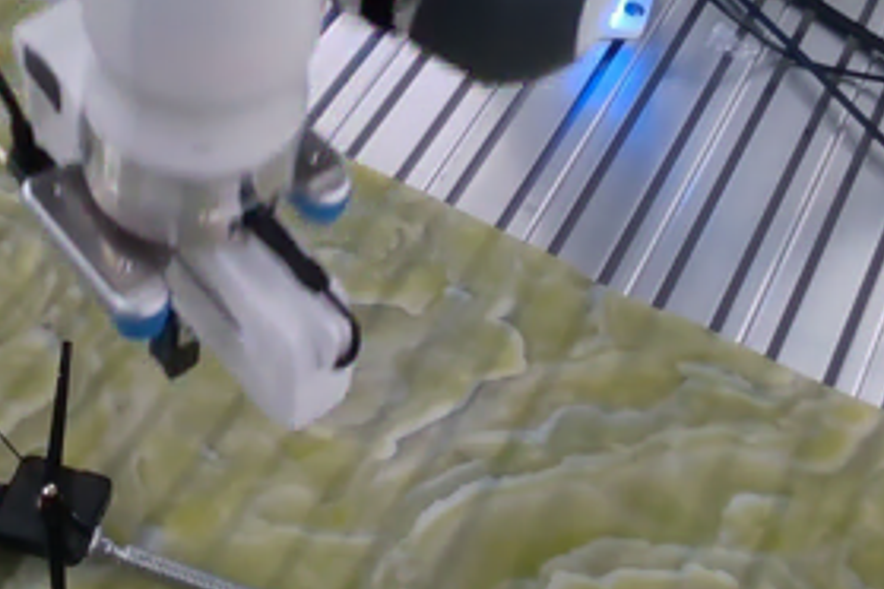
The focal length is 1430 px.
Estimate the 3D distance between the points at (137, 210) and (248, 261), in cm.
5.2
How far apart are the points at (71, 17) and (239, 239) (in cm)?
11.7
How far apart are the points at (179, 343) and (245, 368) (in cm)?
8.8
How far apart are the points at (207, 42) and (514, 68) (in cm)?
12.4
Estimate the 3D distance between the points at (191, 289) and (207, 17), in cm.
17.7
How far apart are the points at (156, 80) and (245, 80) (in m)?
0.030
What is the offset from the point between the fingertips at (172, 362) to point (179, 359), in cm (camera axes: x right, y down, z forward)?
0.5, -0.4, -2.3
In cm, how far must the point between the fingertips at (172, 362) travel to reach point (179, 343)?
4.9
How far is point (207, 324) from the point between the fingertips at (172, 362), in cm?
12.1
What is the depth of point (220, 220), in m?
0.556
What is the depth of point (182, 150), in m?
0.521
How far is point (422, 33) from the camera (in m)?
0.534
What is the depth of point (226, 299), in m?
0.584
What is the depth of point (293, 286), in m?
0.559
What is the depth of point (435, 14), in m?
0.521
